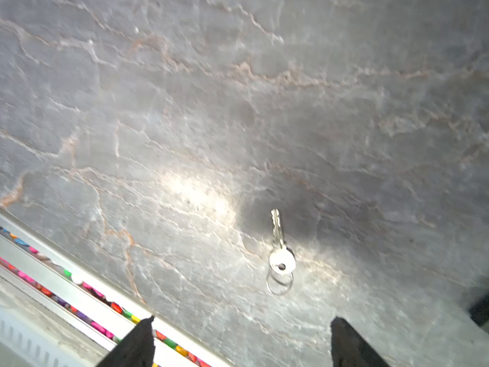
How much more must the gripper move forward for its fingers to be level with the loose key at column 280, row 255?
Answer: 0.057 m
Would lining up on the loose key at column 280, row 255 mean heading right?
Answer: yep
